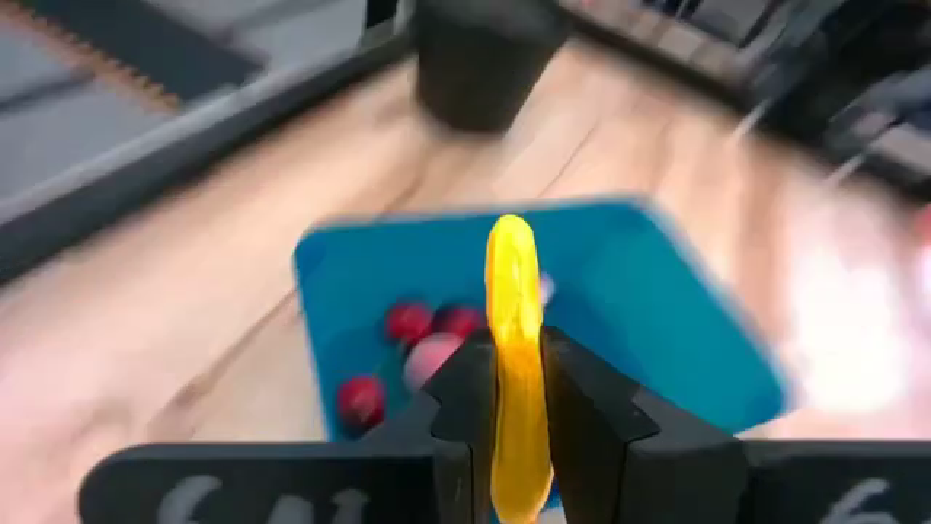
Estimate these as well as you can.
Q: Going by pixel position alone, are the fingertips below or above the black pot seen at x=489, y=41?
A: Below.
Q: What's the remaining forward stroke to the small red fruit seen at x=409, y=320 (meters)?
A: About 0.110 meters.
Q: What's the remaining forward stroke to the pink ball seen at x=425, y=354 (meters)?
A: About 0.083 meters.
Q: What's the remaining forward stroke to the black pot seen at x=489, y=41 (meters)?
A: About 0.235 meters.
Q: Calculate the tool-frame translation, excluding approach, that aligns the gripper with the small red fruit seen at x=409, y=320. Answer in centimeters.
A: 4.0 centimeters to the left / 4.8 centimeters down.
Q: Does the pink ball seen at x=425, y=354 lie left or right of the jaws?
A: Left.
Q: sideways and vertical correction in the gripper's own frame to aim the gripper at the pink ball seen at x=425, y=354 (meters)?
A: 0.030 meters to the left / 0.051 meters down.
